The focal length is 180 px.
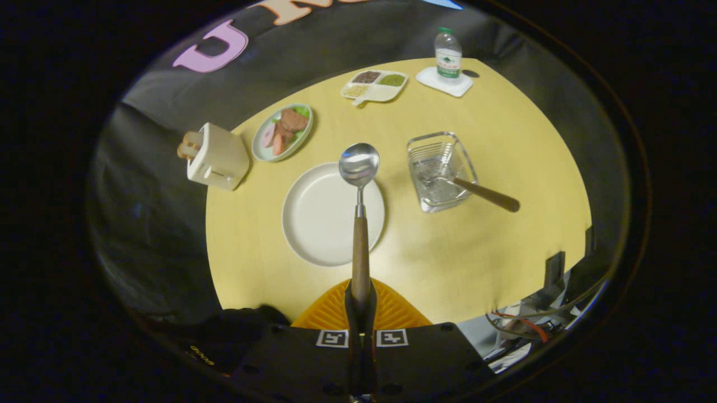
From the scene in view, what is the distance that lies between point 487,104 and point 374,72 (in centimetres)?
33.6

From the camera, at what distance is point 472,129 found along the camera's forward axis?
0.298 metres

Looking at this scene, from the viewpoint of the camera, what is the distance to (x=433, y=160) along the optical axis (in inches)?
11.45

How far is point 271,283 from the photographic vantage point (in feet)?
1.157

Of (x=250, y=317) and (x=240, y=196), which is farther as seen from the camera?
(x=240, y=196)

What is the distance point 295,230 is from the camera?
34.4 cm

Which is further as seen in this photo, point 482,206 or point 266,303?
point 266,303

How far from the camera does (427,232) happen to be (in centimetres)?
28.7

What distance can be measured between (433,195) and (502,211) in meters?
0.136

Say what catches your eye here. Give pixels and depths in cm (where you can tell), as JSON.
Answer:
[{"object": "divided snack tray", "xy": [374, 85], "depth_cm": 37.9}, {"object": "spoon", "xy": [359, 184]}, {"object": "white coaster", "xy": [446, 83], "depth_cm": 32.8}, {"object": "yellow table", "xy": [504, 251], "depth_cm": 24.0}, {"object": "toaster", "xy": [219, 158], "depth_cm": 34.4}, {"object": "water bottle", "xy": [448, 54]}]

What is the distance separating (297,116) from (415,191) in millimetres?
376

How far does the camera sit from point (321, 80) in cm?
54.1

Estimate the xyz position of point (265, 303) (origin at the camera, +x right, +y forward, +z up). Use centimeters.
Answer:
(-24.0, 34.8, -26.8)

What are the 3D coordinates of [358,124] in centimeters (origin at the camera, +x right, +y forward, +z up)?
(-1.0, 37.6, 22.0)

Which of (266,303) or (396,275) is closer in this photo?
(396,275)

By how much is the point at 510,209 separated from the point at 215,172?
1.855ft

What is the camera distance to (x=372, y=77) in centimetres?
39.0

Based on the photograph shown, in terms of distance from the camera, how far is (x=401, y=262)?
28.7 cm
